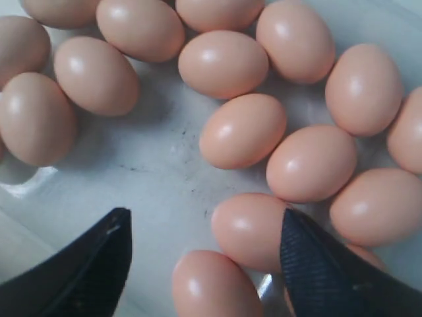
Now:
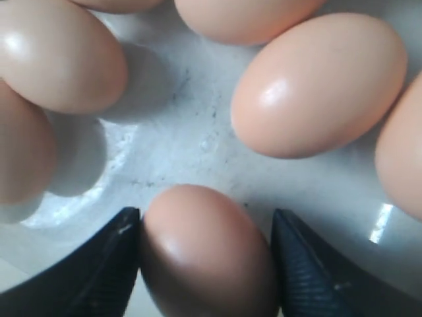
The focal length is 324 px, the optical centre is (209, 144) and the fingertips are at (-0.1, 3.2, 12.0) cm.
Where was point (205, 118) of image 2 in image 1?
[177, 134]
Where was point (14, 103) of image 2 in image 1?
[61, 99]
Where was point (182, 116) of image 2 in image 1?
[163, 130]
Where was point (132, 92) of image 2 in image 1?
[135, 108]
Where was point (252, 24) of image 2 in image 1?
[221, 88]
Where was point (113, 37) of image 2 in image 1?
[135, 73]
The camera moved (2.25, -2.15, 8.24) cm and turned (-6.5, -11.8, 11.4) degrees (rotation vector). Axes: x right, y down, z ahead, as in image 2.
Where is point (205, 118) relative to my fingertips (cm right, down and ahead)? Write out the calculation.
In image 1: (177, 134)
Lens distortion: small
Corrected for the turn = (177, 134) rotated by (6.5, 11.8, -11.4) degrees = (239, 97)
Parallax in x = 239 - 205 = 34 px
Pixels from centre = 239 - 209 = 30 px
Depth = (focal length * move right - pixels from centre * move ahead) / parallax = (324 * 2.25 - 30 * 8.24) / 34 = (729 - 247.2) / 34 = 481.8 / 34 = 14.2 cm
Right of the camera = (x - centre x) * depth / focal length = (205 - 209) * 14.2 / 324 = -0.2 cm
Down from the camera = (y - centre y) * depth / focal length = (118 - 144) * 14.2 / 324 = -1.1 cm
Offset = (right, down, depth) - fingertips = (-0.2, -1.1, 14.2) - (-0.1, 3.2, 12.0) = (-0.1, -4.3, 2.2) cm
Between the fingers? no
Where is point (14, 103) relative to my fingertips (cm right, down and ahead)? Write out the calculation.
In image 1: (61, 99)
Lens distortion: small
Corrected for the turn = (61, 99) rotated by (6.5, 11.8, -11.4) degrees = (125, 88)
Parallax in x = 125 - 14 = 111 px
Pixels from centre = 125 - 209 = -84 px
Depth = (focal length * move right - pixels from centre * move ahead) / parallax = (324 * 2.25 - (-84) * 8.24) / 111 = (729 - (-692.16)) / 111 = 1421.16 / 111 = 12.8 cm
Right of the camera = (x - centre x) * depth / focal length = (14 - 209) * 12.8 / 324 = -7.7 cm
Down from the camera = (y - centre y) * depth / focal length = (103 - 144) * 12.8 / 324 = -1.6 cm
Offset = (right, down, depth) - fingertips = (-7.7, -1.6, 12.8) - (-0.1, 3.2, 12.0) = (-7.6, -4.8, 0.8) cm
Between the fingers? no
